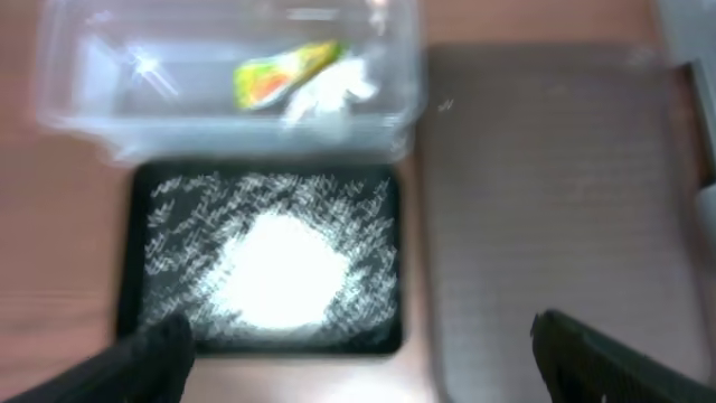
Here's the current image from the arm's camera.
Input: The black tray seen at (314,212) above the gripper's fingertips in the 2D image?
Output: Yes.
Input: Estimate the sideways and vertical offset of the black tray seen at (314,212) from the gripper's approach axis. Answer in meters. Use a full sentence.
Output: To center the black tray seen at (314,212) on the tool axis, the gripper moves 0.049 m left and 0.108 m down.
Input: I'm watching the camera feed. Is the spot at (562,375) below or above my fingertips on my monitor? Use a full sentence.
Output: The spot at (562,375) appears below the fingertips in the picture.
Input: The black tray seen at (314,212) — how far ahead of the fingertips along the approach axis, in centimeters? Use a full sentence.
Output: Only counting the approach direction, the black tray seen at (314,212) is forward of the fingertip plane by 27.2 cm.
